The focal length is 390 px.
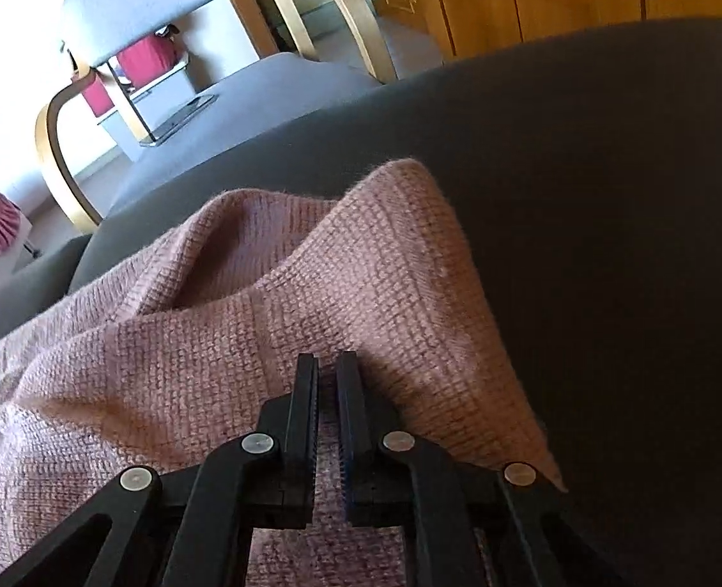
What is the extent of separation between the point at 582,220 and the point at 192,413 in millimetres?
168

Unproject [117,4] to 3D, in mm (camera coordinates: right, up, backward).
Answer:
(-490, 594, -523)

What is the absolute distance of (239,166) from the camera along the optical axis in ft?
0.83

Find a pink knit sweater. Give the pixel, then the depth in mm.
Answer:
[213,382], 124 mm

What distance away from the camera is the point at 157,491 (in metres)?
0.06

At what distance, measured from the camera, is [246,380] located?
0.402 ft

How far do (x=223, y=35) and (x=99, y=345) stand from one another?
2387mm

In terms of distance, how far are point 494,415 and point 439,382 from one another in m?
0.02

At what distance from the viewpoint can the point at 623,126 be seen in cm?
16.9

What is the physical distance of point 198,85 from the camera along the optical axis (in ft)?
6.06

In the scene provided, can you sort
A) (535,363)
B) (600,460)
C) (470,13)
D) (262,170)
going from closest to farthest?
1. (600,460)
2. (535,363)
3. (262,170)
4. (470,13)

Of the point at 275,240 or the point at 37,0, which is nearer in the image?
the point at 275,240

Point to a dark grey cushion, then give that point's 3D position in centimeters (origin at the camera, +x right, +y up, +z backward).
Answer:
[646, 222], at (12.4, 2.7, -13.4)

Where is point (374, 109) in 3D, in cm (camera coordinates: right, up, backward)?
(1.1, 12.5, -24.7)

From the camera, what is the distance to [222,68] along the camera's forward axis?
1.97m

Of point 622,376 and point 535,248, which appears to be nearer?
point 622,376

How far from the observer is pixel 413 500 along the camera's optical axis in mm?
66

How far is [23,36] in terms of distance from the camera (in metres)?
1.21

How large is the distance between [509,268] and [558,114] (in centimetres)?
11.8
